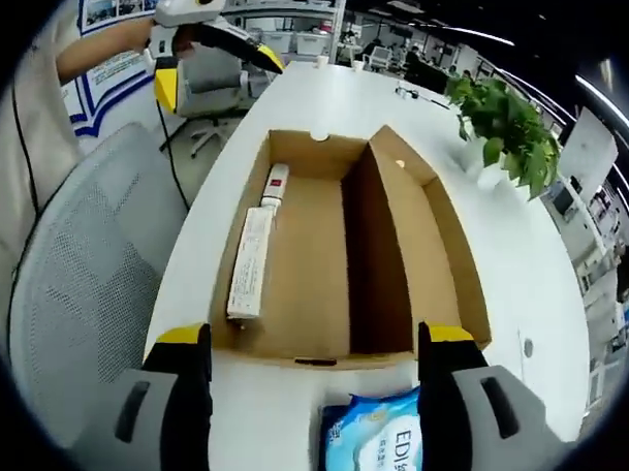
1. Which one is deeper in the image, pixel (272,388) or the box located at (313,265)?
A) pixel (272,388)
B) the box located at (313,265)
B)
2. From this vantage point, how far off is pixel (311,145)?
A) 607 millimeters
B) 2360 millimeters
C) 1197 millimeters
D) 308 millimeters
D)
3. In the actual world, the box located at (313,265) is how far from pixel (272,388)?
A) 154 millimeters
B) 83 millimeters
A)
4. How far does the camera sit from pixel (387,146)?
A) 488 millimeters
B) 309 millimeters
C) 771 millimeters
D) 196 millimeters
B)
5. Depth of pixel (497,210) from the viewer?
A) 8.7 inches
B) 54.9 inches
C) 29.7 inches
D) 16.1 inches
D)
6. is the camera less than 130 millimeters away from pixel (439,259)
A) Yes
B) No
B)
